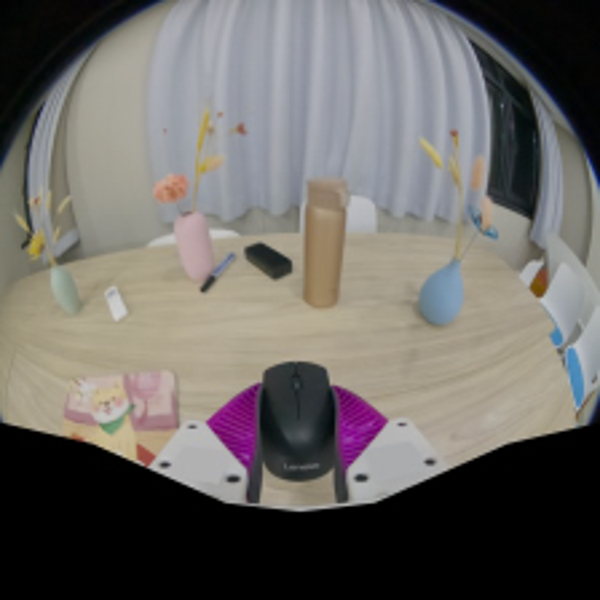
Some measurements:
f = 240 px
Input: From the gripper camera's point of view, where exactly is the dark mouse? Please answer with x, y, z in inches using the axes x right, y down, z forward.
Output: (-0.1, 2.3, 4.5)
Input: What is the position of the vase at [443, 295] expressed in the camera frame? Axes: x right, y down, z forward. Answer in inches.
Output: (9.3, -0.2, 13.2)
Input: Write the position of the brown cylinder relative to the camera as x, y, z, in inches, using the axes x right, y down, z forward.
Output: (1.5, -5.3, 11.7)
